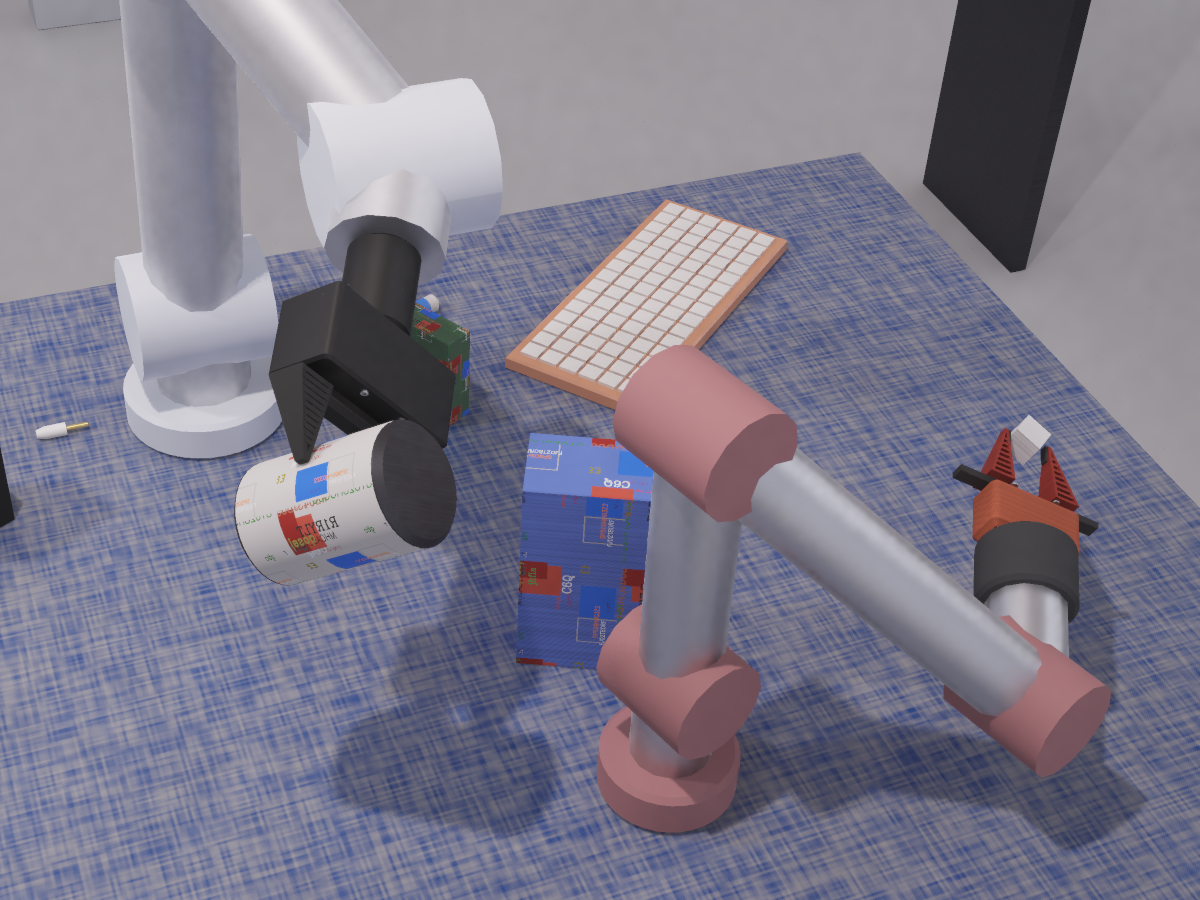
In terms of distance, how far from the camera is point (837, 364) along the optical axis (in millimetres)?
1631

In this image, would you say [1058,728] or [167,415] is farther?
[167,415]

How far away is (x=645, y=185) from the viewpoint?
3617 mm

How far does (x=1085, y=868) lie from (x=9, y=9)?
135.86 inches

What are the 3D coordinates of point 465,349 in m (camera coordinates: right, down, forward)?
(-0.109, -0.081, 1.503)

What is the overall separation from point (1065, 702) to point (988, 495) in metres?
0.18

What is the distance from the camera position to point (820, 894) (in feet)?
3.92

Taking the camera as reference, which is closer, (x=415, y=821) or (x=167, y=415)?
(x=415, y=821)

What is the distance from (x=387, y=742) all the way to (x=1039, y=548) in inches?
18.12

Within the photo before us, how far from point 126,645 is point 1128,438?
83.7 centimetres

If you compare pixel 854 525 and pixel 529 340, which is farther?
pixel 529 340

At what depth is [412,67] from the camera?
392.4 cm

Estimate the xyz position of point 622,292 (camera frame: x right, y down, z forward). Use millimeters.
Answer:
(20, -141, 1667)

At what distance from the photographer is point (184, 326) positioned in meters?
1.42

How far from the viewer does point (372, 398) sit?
1.08m

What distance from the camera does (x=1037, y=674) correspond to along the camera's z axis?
1.17 metres

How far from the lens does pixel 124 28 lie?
4.087ft

